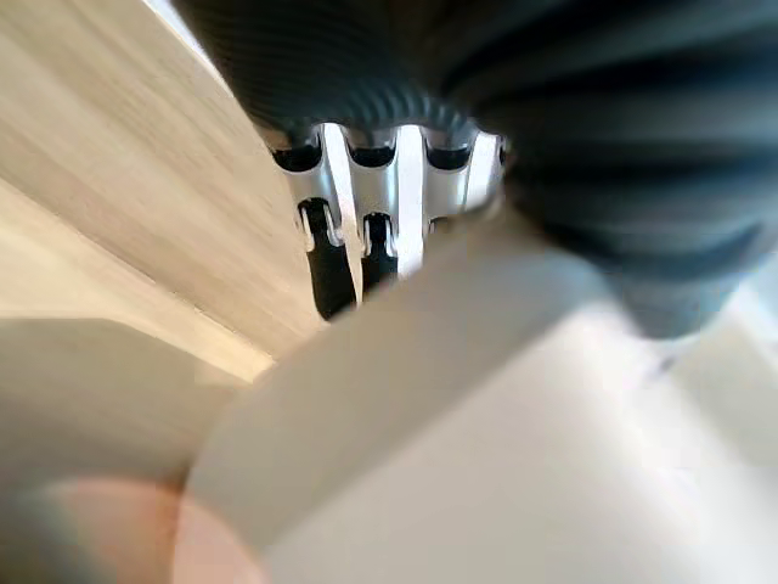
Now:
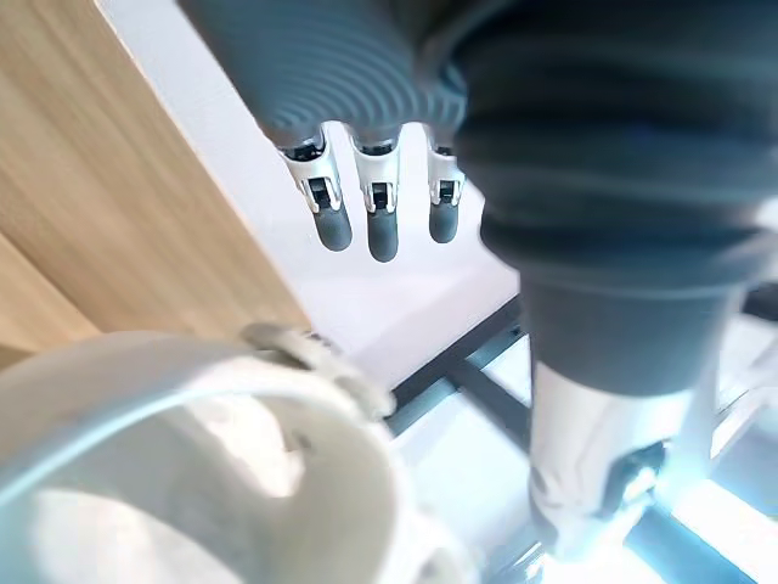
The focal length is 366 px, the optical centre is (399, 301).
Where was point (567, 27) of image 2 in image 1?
on the gripper
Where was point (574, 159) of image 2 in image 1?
on the gripper
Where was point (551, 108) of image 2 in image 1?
on the gripper
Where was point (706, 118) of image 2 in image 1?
on the gripper
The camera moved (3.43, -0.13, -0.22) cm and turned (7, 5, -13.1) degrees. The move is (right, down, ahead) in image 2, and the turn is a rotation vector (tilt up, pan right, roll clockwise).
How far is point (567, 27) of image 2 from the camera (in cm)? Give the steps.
Match in image 1: it moves with the camera, so can't triangulate
Estimated depth: about 3.8 cm
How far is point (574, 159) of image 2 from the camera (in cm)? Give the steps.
Match in image 1: it moves with the camera, so can't triangulate
Estimated depth: about 4.2 cm
